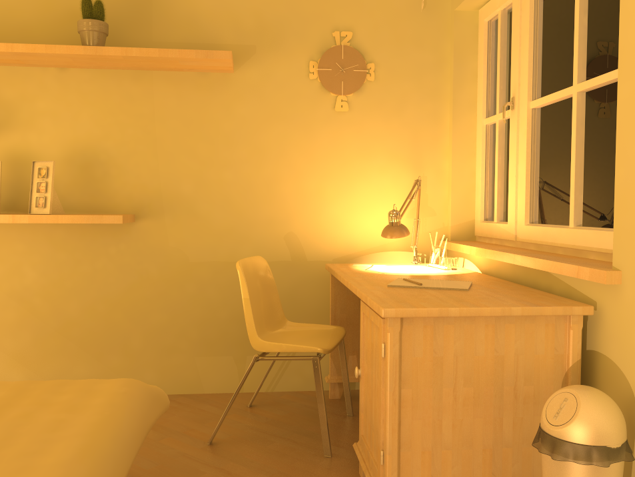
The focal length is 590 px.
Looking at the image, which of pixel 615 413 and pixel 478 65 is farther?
pixel 478 65

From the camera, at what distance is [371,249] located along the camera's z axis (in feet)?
10.8

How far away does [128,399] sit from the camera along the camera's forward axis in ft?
6.10

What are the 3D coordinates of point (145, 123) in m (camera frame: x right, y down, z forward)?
(-0.91, -0.61, 3.12)

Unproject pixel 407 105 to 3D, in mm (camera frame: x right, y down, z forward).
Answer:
(499, -736, 3272)

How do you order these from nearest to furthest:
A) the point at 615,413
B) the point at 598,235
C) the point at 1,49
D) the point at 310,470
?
the point at 615,413
the point at 598,235
the point at 310,470
the point at 1,49

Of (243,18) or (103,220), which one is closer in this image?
(103,220)

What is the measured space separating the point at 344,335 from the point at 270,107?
1292mm

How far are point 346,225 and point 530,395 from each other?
5.19 feet

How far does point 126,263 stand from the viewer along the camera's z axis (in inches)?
124

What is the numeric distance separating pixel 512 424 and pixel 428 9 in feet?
7.56

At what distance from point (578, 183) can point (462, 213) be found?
1031mm

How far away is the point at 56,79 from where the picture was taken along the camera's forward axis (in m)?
3.06

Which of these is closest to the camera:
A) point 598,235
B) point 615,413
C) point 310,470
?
point 615,413

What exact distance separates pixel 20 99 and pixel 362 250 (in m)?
1.97

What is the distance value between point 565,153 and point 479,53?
1059mm

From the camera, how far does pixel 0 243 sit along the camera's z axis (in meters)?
3.08

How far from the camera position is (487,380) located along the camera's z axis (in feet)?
6.14

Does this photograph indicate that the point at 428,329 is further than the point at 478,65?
No

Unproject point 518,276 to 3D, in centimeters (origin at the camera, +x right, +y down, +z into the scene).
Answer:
(83, 16, 244)

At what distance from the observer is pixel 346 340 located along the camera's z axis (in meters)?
3.13

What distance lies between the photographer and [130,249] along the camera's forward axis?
10.3ft

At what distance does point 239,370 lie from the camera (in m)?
3.25
